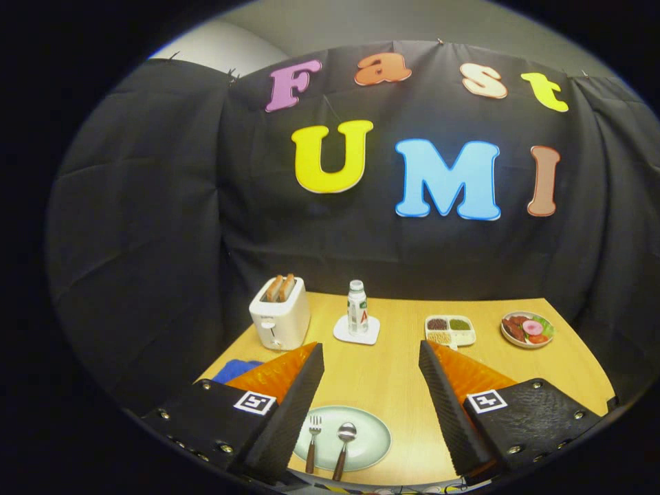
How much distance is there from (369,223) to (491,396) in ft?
2.246

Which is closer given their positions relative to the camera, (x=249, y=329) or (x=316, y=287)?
(x=249, y=329)

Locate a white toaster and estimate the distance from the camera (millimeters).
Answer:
(280, 317), 498 millimeters

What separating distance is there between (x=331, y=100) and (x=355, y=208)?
47.0 centimetres

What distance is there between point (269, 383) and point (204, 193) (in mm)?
905

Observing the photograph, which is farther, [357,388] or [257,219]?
[257,219]

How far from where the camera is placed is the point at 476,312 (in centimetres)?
61.8

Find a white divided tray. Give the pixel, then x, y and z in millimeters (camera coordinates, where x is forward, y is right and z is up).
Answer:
(450, 331), at (550, 351, -294)

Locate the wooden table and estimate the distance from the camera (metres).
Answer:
(397, 378), 0.428 metres

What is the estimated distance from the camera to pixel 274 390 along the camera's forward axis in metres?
0.086

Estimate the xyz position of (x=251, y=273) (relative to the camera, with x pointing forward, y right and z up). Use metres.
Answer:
(0.951, -0.360, -0.132)

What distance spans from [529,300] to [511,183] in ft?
1.794

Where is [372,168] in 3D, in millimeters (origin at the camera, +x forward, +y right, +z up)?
(649, 123, 288)

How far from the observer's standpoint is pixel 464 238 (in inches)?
24.56

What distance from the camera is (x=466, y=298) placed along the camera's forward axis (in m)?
0.687

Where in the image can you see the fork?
(313, 431)

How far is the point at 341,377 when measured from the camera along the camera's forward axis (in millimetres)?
454

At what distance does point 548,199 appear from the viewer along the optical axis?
45.8 cm

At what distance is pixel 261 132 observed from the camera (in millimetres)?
730

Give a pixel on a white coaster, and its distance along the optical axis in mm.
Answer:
[357,331], 597 mm

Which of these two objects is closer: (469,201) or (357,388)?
(357,388)

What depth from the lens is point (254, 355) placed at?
52.8 cm

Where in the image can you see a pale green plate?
(369, 440)
